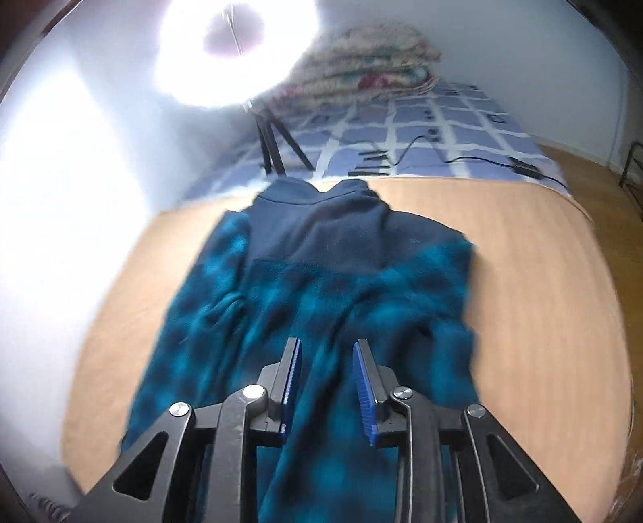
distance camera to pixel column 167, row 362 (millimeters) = 244
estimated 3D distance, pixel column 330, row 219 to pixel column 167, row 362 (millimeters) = 280
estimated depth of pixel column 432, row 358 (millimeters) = 190
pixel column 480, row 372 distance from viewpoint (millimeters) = 179
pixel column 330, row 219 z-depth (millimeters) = 326
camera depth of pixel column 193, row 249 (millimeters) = 427
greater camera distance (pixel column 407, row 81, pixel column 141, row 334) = pixel column 407, row 81
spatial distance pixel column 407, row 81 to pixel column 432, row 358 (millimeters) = 906
